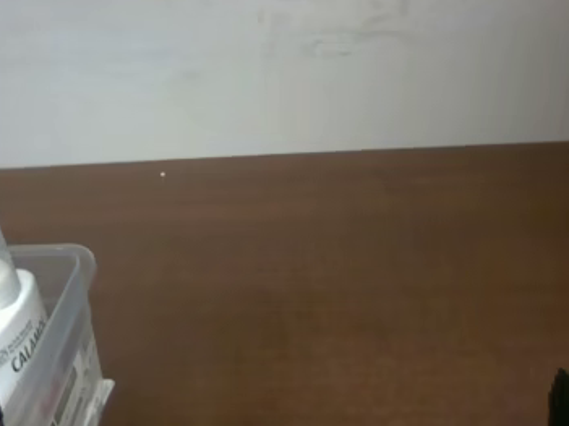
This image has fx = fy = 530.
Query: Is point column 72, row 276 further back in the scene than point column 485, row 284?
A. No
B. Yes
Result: A
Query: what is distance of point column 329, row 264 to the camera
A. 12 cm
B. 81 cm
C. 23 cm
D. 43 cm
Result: D
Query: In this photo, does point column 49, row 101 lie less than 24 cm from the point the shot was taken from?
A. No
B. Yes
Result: A
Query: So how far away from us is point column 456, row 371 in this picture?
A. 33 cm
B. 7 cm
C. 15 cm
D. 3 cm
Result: A
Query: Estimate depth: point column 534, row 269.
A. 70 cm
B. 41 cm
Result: B
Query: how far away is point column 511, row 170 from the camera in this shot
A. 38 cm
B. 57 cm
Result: B
